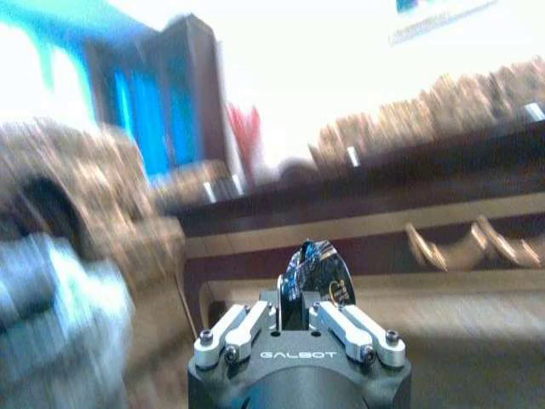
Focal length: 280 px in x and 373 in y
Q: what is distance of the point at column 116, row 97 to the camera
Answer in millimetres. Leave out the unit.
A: 3208
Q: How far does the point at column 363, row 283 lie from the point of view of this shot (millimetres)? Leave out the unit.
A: 499
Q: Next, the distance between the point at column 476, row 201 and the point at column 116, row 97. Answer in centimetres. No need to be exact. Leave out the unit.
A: 366
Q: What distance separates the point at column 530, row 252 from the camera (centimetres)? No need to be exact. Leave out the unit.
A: 38
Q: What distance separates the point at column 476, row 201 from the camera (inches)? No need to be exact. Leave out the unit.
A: 16
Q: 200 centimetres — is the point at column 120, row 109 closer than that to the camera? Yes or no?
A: No.
